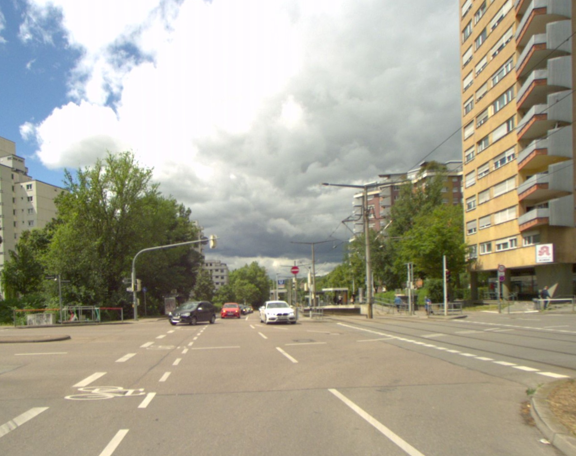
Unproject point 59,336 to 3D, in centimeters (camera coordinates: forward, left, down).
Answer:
(1672, 1049, 481)

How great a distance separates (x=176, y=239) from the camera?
1737 inches

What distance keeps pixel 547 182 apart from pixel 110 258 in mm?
37850

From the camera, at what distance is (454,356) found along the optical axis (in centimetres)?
1119

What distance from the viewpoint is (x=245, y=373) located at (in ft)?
28.4

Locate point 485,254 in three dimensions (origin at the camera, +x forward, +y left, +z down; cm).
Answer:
(4919, -2053, 337)

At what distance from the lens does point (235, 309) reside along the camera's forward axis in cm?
3593

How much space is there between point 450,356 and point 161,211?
3562cm

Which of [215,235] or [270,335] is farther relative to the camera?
[215,235]

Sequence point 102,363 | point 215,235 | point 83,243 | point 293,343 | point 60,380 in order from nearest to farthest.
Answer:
point 60,380
point 102,363
point 293,343
point 215,235
point 83,243

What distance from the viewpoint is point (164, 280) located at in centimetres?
4109

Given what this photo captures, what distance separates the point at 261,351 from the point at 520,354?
6822 millimetres

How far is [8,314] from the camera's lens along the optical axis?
115 ft

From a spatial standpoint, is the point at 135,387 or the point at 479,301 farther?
the point at 479,301

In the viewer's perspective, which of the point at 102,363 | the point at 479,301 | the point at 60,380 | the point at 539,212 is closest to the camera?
the point at 60,380

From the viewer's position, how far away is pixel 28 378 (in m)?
7.95

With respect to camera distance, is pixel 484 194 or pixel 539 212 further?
pixel 484 194

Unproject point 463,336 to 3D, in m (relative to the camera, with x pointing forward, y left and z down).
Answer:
(16.53, -6.43, 4.21)

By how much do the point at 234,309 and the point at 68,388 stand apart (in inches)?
1150

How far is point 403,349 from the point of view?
501 inches

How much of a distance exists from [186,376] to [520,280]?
49189mm

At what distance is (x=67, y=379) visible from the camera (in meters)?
7.84

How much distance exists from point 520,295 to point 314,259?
23.6 meters
